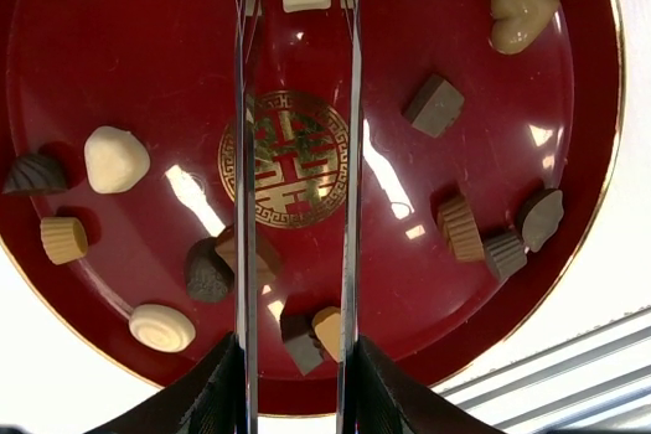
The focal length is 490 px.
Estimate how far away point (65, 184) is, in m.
0.246
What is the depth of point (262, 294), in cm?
28.5
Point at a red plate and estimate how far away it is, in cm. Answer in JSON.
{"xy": [55, 65], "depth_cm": 22.9}
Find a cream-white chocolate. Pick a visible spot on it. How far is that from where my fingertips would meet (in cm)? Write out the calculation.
Where the fingertips would meet: pixel (295, 347), depth ≈ 14.9 cm
Cream-white chocolate: pixel (523, 11), depth ≈ 20.4 cm
Ahead = object depth - fingertip depth = 20.4 - 14.9 = 5.5 cm
Right of the fingertips ≈ 9.5 cm
Down from the fingertips ≈ -13.5 cm
Distance = √(ahead² + right² + down²) = √(5.5² + 9.5² + (-13.5)²) = 17.4 cm
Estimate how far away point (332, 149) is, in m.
0.244
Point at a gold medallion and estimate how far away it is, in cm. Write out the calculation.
Position in the image: (300, 133)
Opposite edges: (301, 93), (301, 227)
Span in pixels = 227 - 93 = 134 px
Real span ≈ 6.8 cm
Depth = focal length × real span / span in pixels = 490 × 6.8 / 134 = 24.9 cm
